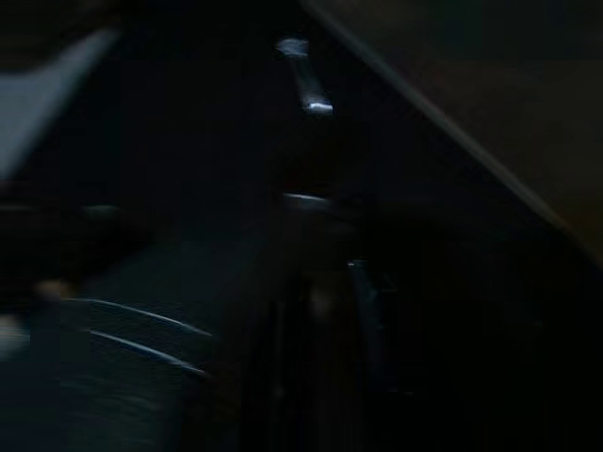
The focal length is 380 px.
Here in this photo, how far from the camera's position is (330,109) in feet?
1.983
